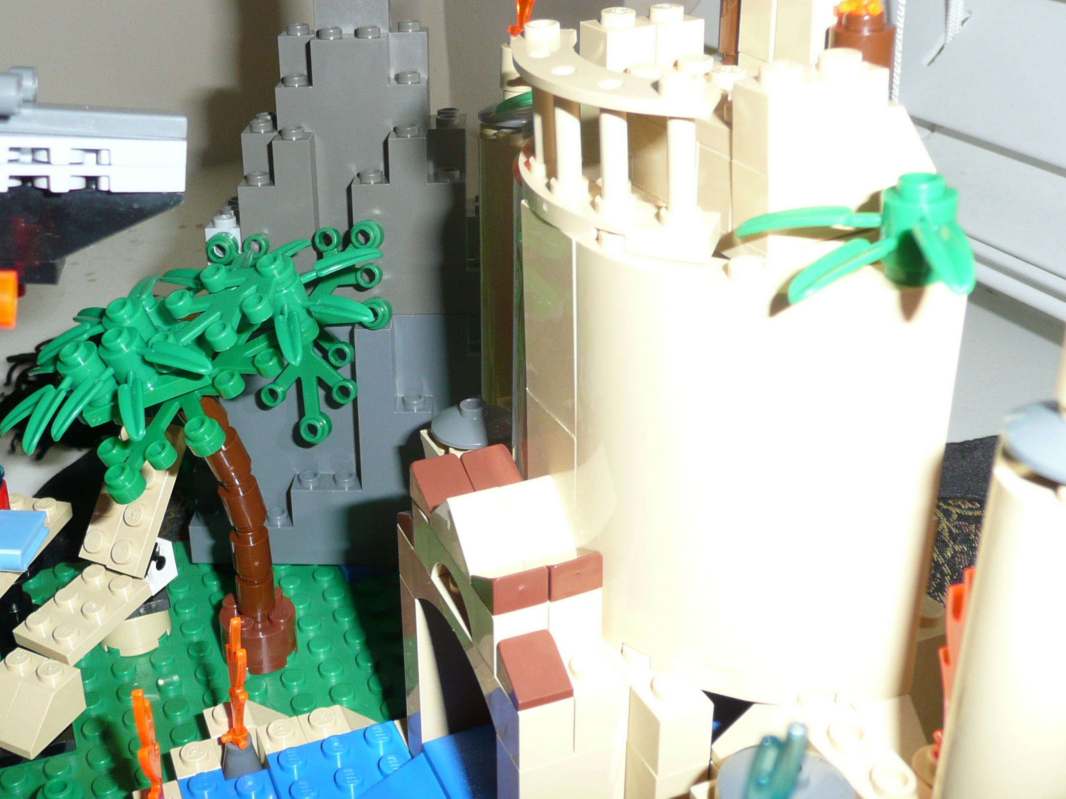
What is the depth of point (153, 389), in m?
0.226
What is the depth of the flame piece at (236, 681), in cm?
21.2
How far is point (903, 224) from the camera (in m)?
0.132
